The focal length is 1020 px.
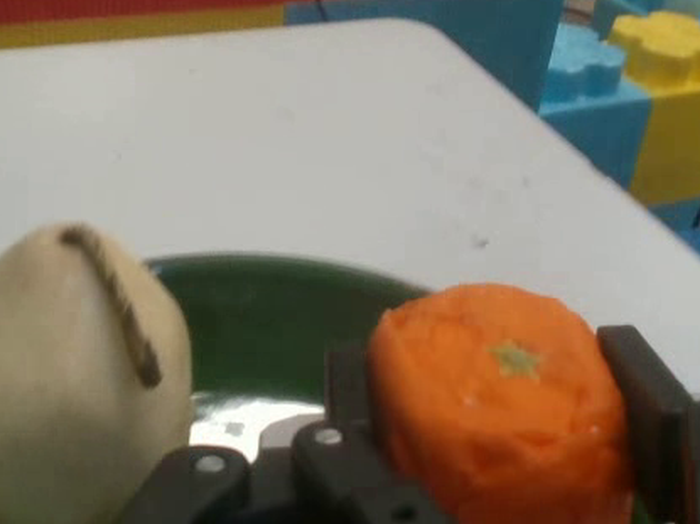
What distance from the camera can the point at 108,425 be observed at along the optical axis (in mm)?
242

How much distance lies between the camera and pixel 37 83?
50.7cm

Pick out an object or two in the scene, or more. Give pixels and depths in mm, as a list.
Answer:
- green plate (263,319): 347 mm
- orange fruit (498,395): 172 mm

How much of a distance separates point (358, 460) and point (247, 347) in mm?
210

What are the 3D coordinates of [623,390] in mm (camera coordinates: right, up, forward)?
(46, -21, 176)

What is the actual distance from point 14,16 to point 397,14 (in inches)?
13.38

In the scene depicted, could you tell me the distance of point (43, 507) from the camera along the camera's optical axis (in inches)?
9.73

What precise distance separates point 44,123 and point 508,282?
22.9 cm

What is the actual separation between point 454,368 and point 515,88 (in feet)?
2.956

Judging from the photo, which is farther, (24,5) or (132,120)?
(24,5)

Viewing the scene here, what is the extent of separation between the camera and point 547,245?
0.439 m

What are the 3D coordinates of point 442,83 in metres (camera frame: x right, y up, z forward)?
(0.050, 0.098, 0.554)

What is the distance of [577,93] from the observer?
1122mm

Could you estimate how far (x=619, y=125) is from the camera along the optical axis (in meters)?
1.150

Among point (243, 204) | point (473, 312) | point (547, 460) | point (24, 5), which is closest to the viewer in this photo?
point (547, 460)

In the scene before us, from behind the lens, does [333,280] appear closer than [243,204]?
Yes

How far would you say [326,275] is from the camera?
1.147ft

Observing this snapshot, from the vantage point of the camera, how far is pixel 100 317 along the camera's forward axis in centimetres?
24.4
